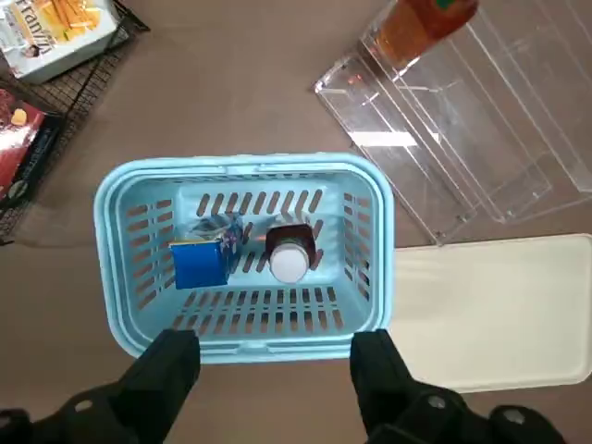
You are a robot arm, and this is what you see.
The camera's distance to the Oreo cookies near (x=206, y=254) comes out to 0.385 metres.
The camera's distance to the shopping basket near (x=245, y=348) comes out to 0.418 metres.
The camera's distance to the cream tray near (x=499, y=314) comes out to 0.597 metres.
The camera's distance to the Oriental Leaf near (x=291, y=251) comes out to 0.366 metres.
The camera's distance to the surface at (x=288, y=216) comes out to 0.559 metres.
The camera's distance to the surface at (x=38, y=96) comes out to 0.522 metres.
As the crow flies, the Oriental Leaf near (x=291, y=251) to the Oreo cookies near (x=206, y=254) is 0.094 metres.
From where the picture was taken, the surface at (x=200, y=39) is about 0.518 metres away.
